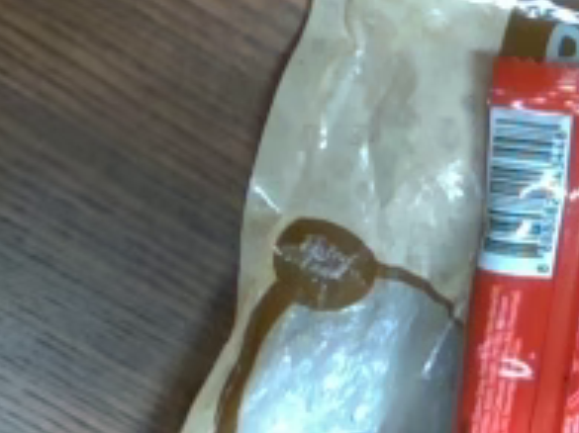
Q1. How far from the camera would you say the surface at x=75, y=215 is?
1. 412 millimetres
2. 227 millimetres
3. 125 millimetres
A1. 2

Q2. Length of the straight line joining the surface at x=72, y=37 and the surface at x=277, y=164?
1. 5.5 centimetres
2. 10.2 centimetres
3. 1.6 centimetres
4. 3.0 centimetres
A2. 1

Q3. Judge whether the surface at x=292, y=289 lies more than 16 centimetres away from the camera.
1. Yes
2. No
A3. 1

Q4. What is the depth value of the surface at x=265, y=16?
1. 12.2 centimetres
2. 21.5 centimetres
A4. 2

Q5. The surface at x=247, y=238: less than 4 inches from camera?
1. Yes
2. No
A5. 2

